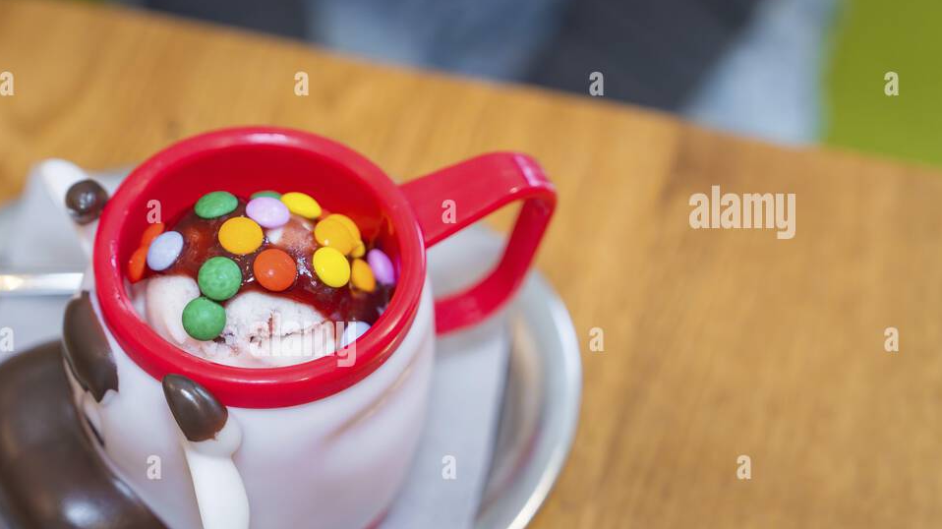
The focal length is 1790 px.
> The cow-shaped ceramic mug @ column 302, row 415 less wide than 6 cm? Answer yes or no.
no
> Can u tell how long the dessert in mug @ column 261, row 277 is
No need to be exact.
7 cm
